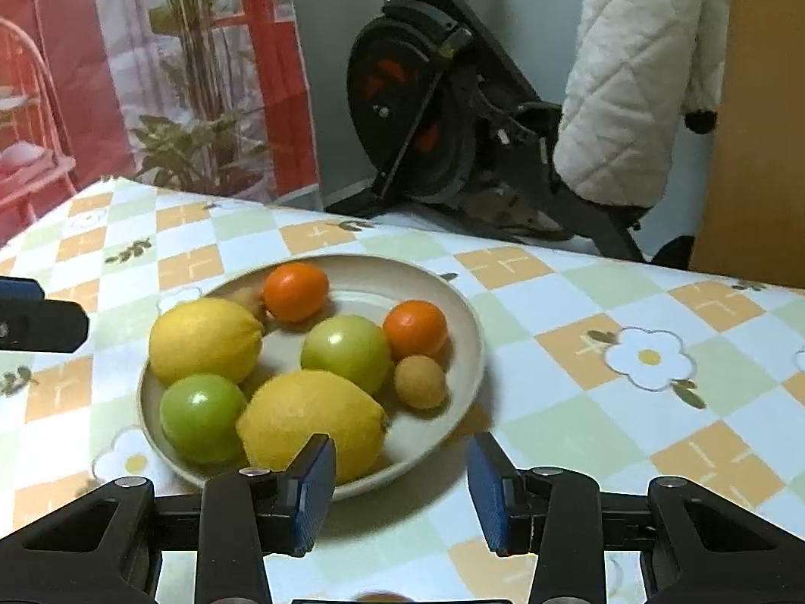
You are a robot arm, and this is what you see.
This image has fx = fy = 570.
Relative to the shallow beige plate at (366, 284), the small orange at (295, 287) is, in the camera's directions, 4.3cm to the left, 0.3cm down and 2.7cm back.
Going from the apple at (349, 346) to the small orange at (295, 287) in camera left/right, up/down and forward/back terms: 4.0cm to the left, 3.2cm up and 6.9cm forward.
